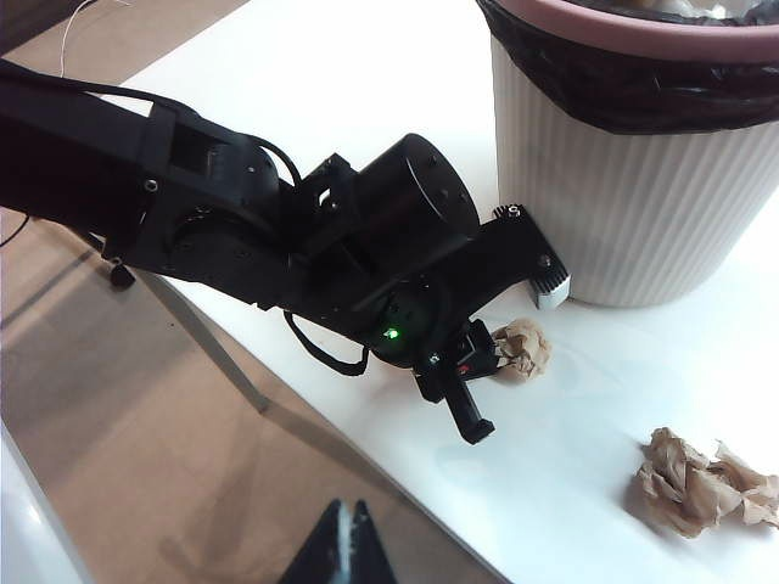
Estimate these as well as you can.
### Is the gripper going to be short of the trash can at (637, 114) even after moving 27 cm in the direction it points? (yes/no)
no

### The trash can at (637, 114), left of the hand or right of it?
From what I can see, right.

